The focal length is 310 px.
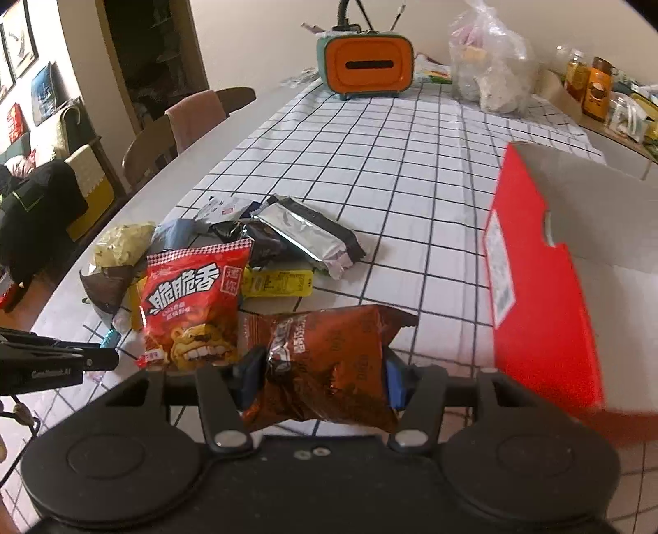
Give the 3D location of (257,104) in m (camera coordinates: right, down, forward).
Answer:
(-0.151, -0.401, 0.608)

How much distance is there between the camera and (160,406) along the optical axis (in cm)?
6.6

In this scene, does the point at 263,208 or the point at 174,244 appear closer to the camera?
the point at 174,244

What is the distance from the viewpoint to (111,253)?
25.0 cm

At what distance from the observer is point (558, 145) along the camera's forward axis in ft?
1.36

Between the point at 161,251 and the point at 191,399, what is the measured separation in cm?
23.7

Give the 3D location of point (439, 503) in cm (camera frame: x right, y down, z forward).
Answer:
(2.0, 3.8, 3.9)

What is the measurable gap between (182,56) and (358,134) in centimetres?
271.3

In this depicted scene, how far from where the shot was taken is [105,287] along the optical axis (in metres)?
0.23

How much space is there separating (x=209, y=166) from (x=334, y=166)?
0.645 ft

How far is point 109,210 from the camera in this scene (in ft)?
5.09

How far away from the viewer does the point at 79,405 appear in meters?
0.19

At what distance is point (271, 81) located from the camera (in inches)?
38.15

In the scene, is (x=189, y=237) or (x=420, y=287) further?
(x=189, y=237)

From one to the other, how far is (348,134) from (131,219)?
1.151ft

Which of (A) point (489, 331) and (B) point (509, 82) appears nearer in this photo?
(A) point (489, 331)

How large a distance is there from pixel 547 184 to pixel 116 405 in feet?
1.01

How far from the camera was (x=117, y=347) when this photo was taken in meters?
0.23

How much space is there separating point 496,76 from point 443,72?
0.30 meters

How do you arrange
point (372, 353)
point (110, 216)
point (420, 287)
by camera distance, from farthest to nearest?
point (110, 216) > point (420, 287) > point (372, 353)

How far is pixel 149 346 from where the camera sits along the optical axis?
0.638 ft

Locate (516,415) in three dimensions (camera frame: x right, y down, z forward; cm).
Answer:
(4.6, 3.3, 5.7)

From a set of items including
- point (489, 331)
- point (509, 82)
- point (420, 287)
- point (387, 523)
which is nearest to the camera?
point (387, 523)
